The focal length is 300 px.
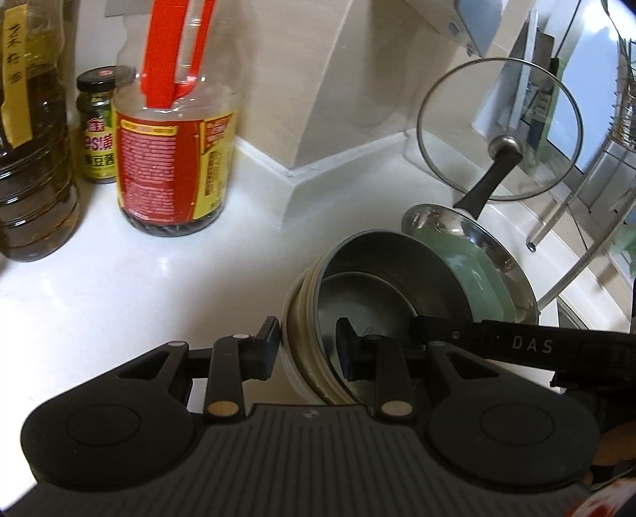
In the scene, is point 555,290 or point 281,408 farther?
point 555,290

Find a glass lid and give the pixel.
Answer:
(497, 128)

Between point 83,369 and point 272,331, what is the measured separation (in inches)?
6.22

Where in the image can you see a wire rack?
(576,222)

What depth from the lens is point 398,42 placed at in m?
0.26

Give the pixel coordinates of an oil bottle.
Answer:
(32, 139)

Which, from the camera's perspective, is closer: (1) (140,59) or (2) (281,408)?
(2) (281,408)

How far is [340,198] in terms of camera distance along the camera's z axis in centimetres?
39.2

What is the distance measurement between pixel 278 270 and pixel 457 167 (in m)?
0.52

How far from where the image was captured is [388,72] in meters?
0.30

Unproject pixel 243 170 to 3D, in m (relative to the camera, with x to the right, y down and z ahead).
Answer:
(-0.072, -0.089, 0.308)

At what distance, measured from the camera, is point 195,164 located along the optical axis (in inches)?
8.28

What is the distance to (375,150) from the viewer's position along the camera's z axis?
16.51 inches

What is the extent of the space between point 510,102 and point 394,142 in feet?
1.10

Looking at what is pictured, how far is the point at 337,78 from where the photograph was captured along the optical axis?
23.5 cm

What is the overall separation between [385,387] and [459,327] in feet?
0.34

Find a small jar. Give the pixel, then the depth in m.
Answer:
(96, 128), 0.224 m

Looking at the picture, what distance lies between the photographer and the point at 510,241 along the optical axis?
51.5cm

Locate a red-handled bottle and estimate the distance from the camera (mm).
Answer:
[174, 159], 197 mm

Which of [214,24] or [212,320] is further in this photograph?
[212,320]

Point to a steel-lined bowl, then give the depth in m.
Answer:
(389, 254), 0.188 m

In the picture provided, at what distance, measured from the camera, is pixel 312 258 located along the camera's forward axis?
0.30 metres

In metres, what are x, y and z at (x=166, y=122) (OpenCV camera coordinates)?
(-0.099, -0.089, 0.172)
